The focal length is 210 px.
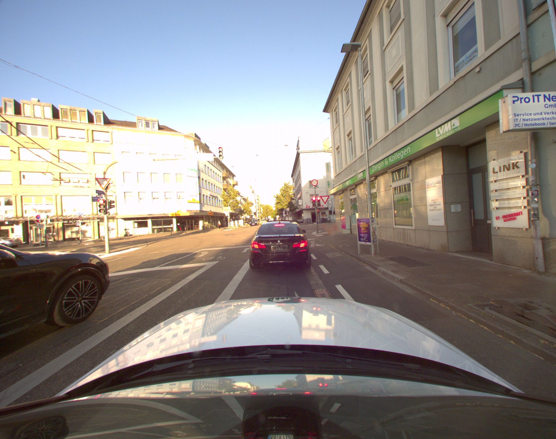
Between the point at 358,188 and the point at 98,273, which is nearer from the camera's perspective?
the point at 98,273

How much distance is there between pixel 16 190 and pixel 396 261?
43.2 m

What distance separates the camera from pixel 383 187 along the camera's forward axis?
397 inches

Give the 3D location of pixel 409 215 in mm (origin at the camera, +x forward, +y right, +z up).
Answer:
(8230, 5060, 104)

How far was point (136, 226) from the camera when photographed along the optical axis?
32.3 metres

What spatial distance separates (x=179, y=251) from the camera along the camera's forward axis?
442 inches

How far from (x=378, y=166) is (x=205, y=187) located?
3718 cm

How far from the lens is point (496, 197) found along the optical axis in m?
4.82

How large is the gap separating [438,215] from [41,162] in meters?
43.5

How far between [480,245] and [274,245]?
6050 millimetres

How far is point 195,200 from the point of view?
36.4m

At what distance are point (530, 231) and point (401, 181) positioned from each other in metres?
4.83

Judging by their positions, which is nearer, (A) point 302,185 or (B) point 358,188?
(B) point 358,188

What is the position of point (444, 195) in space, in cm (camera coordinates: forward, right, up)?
(641, 503, 69)

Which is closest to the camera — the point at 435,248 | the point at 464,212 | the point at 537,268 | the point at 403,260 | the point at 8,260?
the point at 8,260

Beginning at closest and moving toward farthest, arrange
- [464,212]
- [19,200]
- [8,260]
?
[8,260] < [464,212] < [19,200]

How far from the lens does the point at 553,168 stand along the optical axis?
3857mm

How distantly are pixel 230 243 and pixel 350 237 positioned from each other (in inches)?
301

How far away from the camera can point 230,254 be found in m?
9.47

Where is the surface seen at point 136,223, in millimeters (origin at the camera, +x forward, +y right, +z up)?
(32660, -22818, -851)

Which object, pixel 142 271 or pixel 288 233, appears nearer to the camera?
pixel 288 233

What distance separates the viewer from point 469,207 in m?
6.30

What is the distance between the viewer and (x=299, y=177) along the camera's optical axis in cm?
5238
